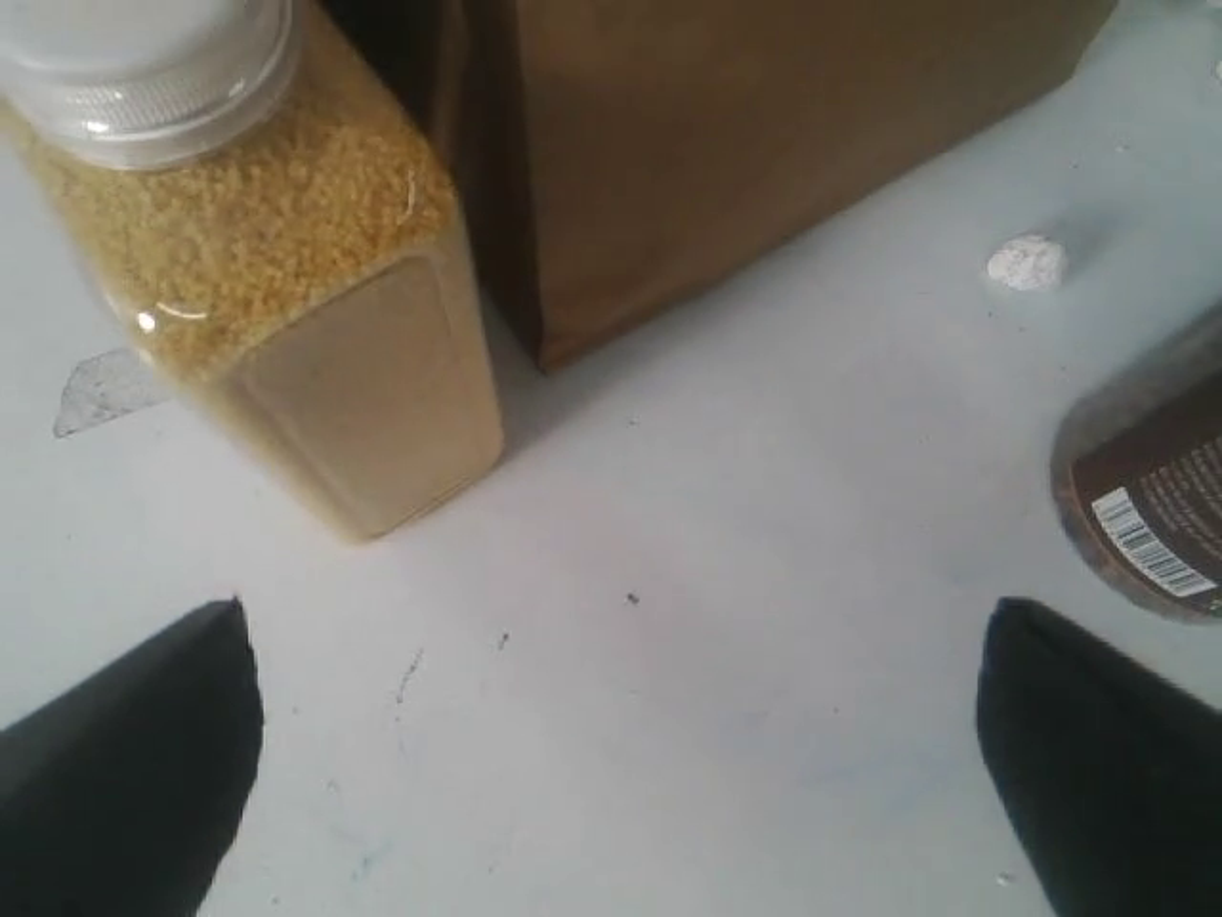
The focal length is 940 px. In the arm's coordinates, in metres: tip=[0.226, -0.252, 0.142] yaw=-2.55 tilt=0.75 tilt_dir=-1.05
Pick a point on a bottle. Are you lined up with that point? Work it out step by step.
Bottle: pixel (270, 268)
Where the gripper would land if it went straight down: (580, 734)
Error right in the image ≈ -0.051 m
Error up in the image ≈ 0.056 m
Image right, in the arm's axes = (cos(yaw), sin(yaw)) = (cos(-2.55), sin(-2.55)) = (-0.830, -0.558)
Image up, in the arm's axes = (-sin(yaw), cos(yaw)) = (0.558, -0.830)
Move = error right × image right + error up × image up = -0.051 × (-0.830, -0.558) + 0.056 × (0.558, -0.830) = (0.074, -0.018) m
Goal = tip + move = (0.226, -0.252) + (0.074, -0.018) = (0.300, -0.270) m
Distance to move = √(0.074² + (-0.018)²) = 0.076 m
Lined up (within 0.02 m)? 0.076 ≥ 0.02, so no
